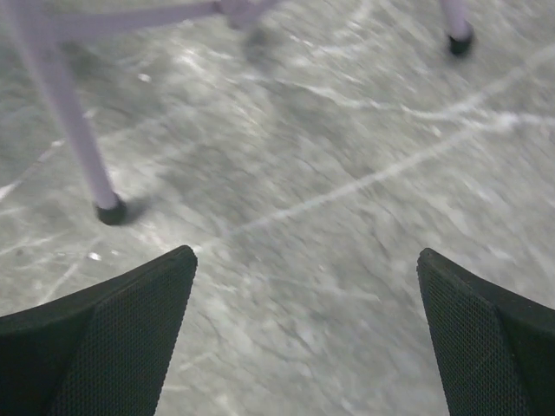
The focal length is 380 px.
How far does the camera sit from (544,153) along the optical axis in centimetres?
26.8

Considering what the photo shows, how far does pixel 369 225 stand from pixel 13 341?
0.24 m

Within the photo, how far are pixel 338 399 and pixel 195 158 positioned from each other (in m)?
0.21

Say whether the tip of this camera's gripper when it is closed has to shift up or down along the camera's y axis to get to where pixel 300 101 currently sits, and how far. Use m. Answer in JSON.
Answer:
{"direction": "up", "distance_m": 0.100}

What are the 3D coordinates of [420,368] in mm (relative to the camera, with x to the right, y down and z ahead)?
(106, 119, 268)

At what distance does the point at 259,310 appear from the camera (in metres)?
0.28

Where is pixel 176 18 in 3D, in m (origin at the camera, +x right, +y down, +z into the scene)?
(-0.077, -0.146, 0.298)

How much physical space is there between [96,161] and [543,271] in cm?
31.5

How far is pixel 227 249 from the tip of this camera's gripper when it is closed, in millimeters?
148

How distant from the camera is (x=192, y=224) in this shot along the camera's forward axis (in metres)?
0.29

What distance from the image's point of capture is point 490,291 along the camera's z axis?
9.1cm

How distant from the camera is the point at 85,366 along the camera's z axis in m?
0.09

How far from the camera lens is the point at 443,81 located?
27.9cm

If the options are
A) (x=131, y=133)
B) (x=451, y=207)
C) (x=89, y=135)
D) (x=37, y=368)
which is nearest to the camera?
(x=37, y=368)

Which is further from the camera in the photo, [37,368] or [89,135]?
[89,135]

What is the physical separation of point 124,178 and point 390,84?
8.56 inches

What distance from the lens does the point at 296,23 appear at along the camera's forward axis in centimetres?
29.4

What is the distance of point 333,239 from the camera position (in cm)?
28.1

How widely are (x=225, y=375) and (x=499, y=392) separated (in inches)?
9.43

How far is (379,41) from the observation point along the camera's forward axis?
28.6cm

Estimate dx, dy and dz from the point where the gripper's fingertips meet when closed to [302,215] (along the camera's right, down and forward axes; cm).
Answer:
(0.9, -1.2, 13.6)

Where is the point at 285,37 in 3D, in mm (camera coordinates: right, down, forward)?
(7, -134, 295)

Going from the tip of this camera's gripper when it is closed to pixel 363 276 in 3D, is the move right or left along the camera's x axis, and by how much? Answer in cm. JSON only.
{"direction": "right", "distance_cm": 5.4}

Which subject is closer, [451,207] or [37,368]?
[37,368]

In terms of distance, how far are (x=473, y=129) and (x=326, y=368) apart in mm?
213

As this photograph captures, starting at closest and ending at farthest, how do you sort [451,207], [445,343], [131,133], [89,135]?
[445,343] < [89,135] < [451,207] < [131,133]

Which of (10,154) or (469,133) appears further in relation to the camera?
(10,154)
